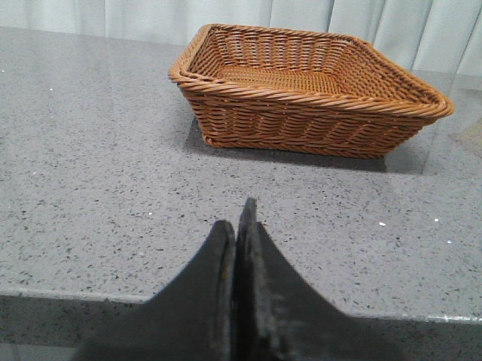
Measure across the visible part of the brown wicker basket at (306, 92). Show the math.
Physical size ≈ 22.7 cm
Edges: (175, 82), (451, 102)
Size in pixels = √((451 - 175)² + (102 - 82)²) = 277 px
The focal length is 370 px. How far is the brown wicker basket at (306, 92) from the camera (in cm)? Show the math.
Depth = focal length × physical size / size in pixels = 370 × 22.7 / 277 = 30.3 cm
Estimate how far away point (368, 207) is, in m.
0.275
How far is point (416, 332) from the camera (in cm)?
18.9
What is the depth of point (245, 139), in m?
0.329
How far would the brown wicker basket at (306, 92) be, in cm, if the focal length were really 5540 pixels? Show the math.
Depth = focal length × physical size / size in pixels = 5540 × 22.7 / 277 = 454.0 cm
